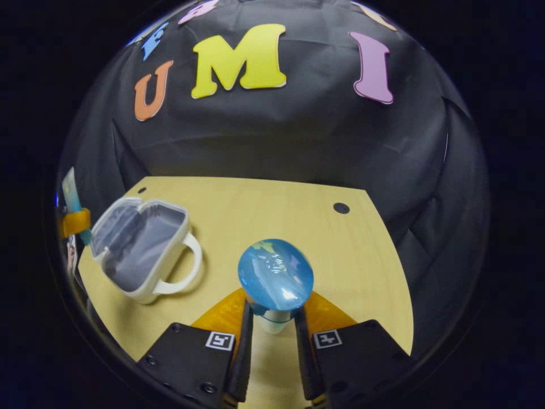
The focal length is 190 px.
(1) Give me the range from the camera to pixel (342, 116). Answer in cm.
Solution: Roughly 51.4 cm from the viewpoint.
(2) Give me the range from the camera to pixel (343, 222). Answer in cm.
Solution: Roughly 50.5 cm from the viewpoint.
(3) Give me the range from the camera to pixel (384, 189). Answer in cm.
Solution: Roughly 68.6 cm from the viewpoint.
